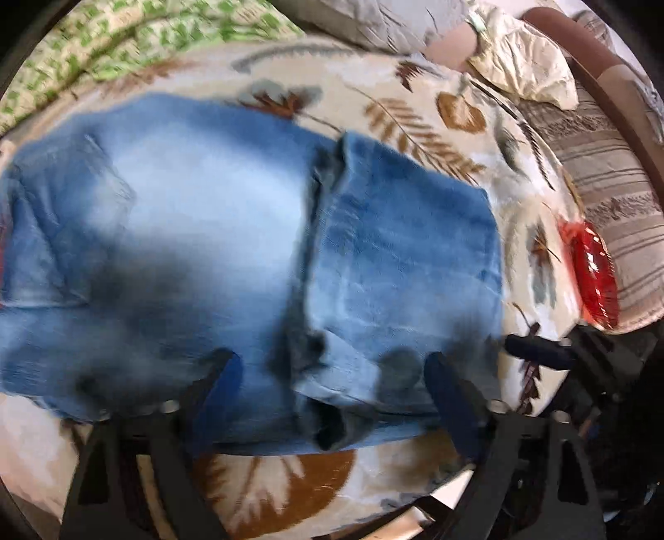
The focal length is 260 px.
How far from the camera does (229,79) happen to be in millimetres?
193

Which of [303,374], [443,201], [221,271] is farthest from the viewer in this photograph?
[443,201]

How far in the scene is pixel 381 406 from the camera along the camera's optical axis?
4.19 inches

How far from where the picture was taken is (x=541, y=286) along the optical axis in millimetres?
218

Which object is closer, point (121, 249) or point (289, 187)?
point (121, 249)

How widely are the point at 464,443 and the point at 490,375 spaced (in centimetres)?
10.5

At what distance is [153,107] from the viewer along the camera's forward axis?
9.5cm

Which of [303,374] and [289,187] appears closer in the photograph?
[303,374]

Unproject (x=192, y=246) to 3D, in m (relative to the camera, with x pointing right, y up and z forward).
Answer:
(-0.070, 0.020, 0.115)

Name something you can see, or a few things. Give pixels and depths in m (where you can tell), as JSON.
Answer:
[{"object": "striped cover", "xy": [614, 199]}, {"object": "cream cushion", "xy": [526, 70]}, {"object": "leaf-print blanket", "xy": [415, 125], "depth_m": 0.243}]

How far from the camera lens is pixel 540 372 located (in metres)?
0.19

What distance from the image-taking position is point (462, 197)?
151mm

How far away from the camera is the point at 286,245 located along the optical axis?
0.447ft

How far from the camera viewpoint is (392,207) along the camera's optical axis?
0.14 metres

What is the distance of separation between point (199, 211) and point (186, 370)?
80mm

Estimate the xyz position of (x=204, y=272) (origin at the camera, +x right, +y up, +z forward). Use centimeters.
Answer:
(-6.3, 0.7, 11.7)

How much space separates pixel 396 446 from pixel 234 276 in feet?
0.46
